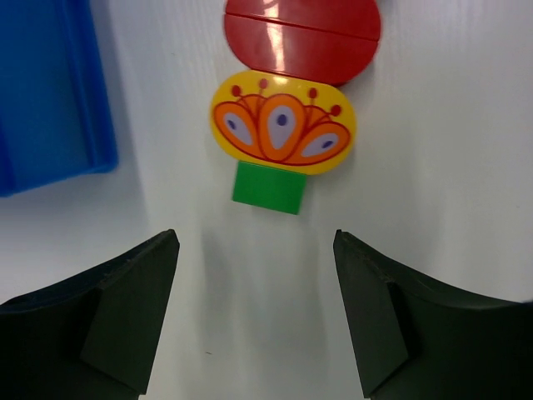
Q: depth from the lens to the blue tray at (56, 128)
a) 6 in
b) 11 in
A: a
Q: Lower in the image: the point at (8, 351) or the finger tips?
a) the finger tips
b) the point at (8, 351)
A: b
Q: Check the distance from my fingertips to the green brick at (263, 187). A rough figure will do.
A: 1 in
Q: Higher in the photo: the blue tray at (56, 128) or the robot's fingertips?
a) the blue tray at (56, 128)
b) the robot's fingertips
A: a
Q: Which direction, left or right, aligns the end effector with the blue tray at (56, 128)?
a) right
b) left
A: b
